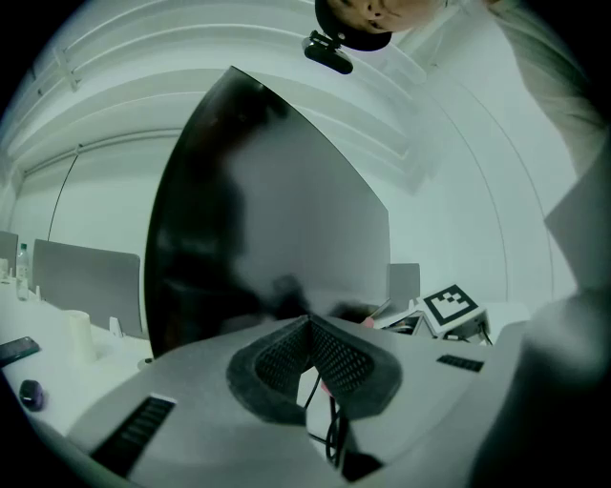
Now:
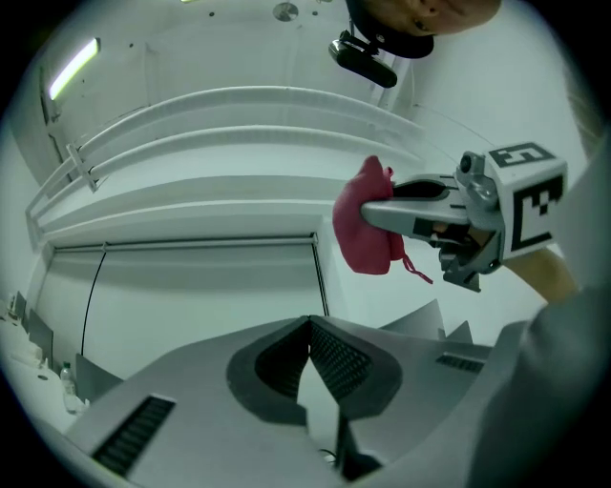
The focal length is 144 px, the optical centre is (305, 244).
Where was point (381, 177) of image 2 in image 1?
moved
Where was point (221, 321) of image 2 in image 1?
hidden
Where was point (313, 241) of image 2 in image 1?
hidden
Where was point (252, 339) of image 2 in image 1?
on the gripper
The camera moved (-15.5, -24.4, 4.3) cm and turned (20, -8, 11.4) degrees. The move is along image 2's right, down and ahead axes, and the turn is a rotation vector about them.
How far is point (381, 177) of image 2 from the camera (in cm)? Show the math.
Same point in image 1: it moved, so can't triangulate
Depth by eye ≈ 12.9 cm
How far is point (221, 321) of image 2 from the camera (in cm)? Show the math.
Same point in image 1: hidden, so can't triangulate
Depth by eye ≈ 57.9 cm
